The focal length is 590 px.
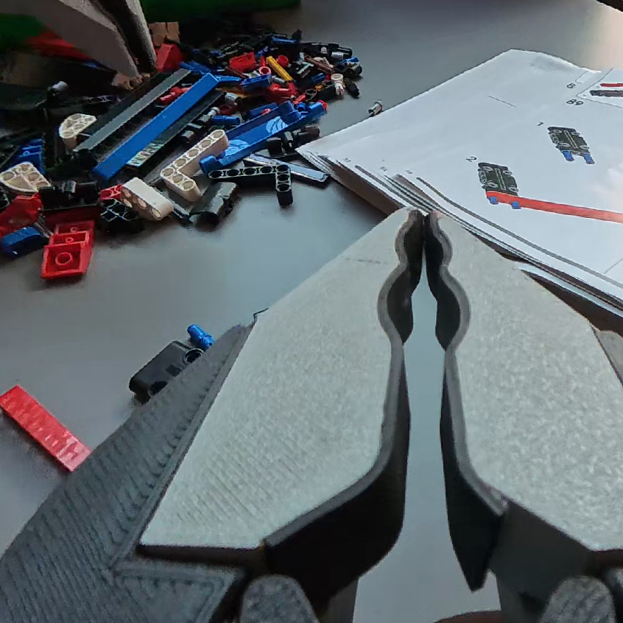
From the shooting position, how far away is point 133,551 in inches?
2.78

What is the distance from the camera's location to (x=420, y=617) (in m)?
0.164

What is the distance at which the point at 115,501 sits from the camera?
2.99 inches

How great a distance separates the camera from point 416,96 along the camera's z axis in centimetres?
35.1

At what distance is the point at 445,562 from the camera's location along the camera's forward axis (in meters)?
0.172

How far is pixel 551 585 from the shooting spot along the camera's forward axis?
0.215 ft
